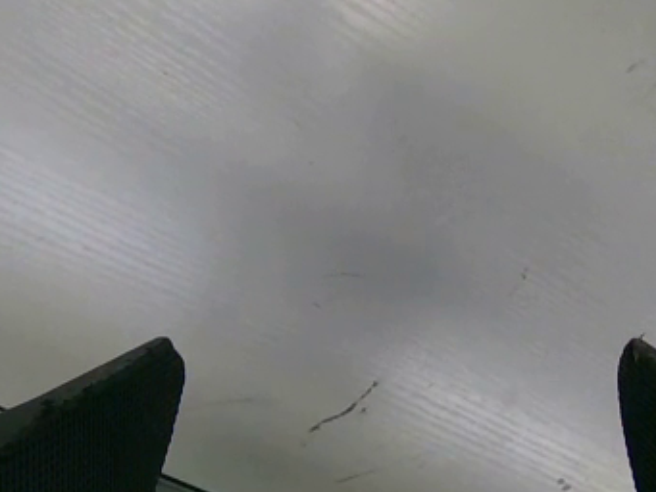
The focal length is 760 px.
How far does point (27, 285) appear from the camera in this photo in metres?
0.33

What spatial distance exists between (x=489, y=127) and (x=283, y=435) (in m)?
0.17

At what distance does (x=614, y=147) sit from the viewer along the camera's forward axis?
31.8cm

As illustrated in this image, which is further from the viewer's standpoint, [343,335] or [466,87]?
[343,335]

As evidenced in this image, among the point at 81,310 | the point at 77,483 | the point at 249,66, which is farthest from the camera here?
the point at 81,310

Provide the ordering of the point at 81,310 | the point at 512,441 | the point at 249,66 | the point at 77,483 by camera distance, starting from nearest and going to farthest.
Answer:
the point at 77,483
the point at 249,66
the point at 81,310
the point at 512,441

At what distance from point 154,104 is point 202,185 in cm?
3.7

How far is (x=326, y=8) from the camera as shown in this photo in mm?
299

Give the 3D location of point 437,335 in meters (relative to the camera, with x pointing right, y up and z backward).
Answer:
(0.051, -0.041, -0.344)

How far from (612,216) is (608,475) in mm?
140

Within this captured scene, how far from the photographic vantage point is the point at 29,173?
317mm

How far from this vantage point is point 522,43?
11.96 inches

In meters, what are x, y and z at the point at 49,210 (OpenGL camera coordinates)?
(-0.112, 0.014, -0.322)

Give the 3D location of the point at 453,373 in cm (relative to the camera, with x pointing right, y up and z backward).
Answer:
(5.9, -6.0, -35.1)

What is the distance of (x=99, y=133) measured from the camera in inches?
12.30

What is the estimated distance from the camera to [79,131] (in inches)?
12.28

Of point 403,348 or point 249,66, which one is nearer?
point 249,66

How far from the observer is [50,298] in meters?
0.33

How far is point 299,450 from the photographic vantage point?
0.36 metres

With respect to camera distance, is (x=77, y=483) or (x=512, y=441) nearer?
(x=77, y=483)

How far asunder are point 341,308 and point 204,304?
0.06 m

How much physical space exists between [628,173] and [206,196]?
0.18 metres

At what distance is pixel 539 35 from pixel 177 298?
0.618ft
